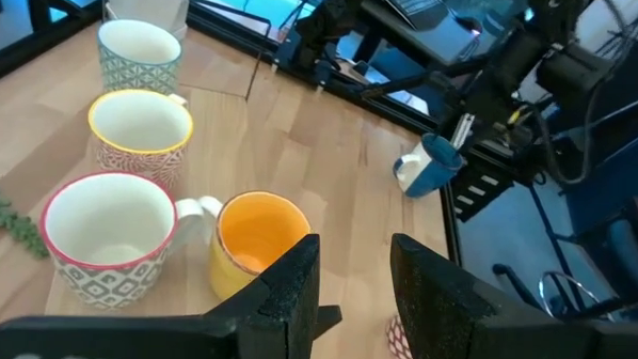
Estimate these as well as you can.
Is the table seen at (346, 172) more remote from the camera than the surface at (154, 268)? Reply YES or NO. YES.
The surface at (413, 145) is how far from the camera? 81.0cm.
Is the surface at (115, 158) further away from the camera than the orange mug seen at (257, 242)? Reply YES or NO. NO.
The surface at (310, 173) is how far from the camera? 60.1cm.
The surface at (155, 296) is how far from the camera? 33.6cm.
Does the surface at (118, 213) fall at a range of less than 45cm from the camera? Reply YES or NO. YES.
